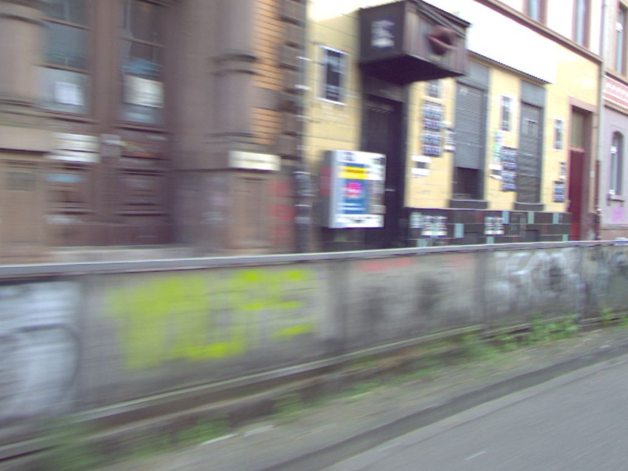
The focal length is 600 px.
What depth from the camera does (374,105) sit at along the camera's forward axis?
954 cm

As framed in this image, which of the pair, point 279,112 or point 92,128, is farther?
point 279,112

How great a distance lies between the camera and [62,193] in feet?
20.4

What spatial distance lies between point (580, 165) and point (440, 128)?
7.27 m

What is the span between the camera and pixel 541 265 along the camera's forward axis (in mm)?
6771

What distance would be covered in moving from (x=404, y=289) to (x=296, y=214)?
10.00 feet

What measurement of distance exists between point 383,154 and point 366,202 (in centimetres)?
163

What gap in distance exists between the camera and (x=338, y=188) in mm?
8119

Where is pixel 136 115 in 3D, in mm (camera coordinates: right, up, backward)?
(-2087, 1357, -6916)

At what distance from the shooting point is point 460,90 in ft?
37.0

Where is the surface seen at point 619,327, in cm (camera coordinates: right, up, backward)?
(368, -107, -765)

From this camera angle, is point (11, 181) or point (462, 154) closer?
point (11, 181)

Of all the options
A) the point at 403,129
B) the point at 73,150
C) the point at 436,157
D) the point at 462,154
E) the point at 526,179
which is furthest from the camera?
the point at 526,179

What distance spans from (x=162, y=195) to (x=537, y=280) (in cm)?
437

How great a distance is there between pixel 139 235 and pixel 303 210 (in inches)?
83.4

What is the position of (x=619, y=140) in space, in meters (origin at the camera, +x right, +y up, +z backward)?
(8.93, 2.72, -18.41)

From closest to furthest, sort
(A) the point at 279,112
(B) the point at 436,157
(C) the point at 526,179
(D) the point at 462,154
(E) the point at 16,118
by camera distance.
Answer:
(E) the point at 16,118 < (A) the point at 279,112 < (B) the point at 436,157 < (D) the point at 462,154 < (C) the point at 526,179

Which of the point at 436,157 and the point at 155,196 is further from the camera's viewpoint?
the point at 436,157

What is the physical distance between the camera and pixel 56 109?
6.14 m

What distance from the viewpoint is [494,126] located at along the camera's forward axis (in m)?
12.3

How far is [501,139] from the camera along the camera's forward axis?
12.5 meters

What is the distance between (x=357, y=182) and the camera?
27.3 ft

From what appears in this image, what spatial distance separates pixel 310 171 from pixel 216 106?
1.71m
